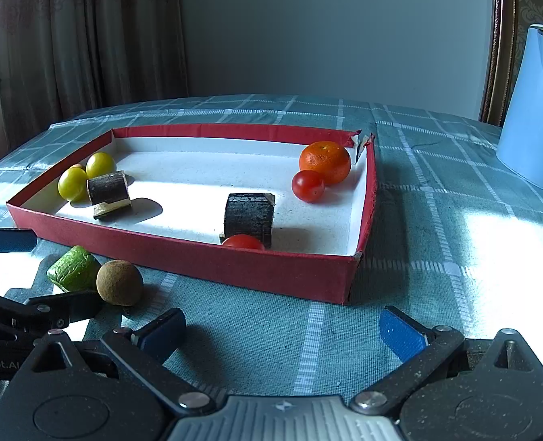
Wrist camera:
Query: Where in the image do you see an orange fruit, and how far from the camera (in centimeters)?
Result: (325,162), 24 centimeters
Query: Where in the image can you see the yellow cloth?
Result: Yellow cloth not visible.
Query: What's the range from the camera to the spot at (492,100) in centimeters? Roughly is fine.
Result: About 67 centimeters.
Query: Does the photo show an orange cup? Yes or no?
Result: No.
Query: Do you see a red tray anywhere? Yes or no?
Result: Yes.
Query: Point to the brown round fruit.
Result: (119,282)
